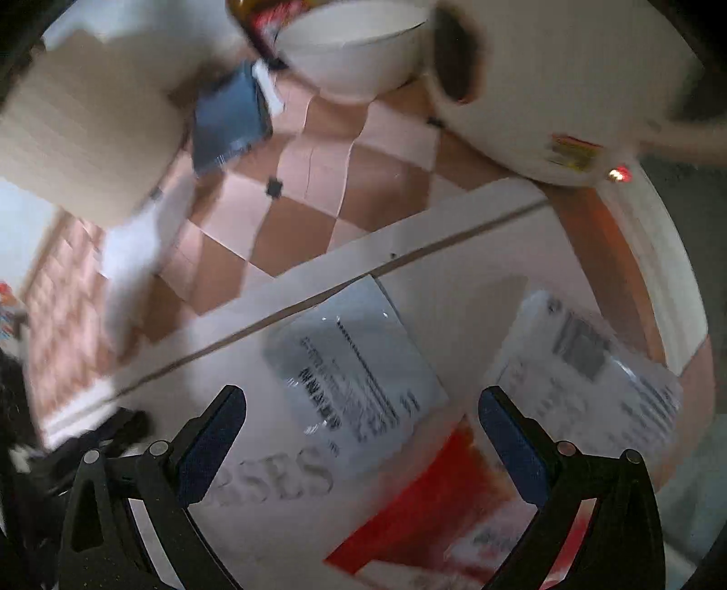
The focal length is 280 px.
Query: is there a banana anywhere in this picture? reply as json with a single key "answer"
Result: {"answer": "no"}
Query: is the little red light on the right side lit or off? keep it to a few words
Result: lit up
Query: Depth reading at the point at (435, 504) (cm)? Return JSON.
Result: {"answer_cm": 10.6}
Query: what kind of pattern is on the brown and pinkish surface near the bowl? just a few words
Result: checkered, with small dark squares
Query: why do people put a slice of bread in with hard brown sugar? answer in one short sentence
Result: the sugar soaks up moisture from the bread and softens again.
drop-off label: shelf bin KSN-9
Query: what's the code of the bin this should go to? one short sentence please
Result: it should go to bin KSN-9.
